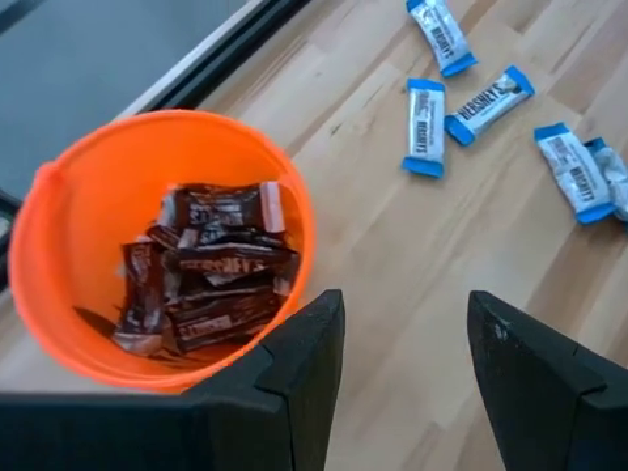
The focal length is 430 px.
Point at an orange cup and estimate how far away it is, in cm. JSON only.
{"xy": [90, 207], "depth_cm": 24.8}
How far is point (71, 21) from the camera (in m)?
1.419
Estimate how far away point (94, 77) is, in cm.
135.6
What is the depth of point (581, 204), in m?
0.346
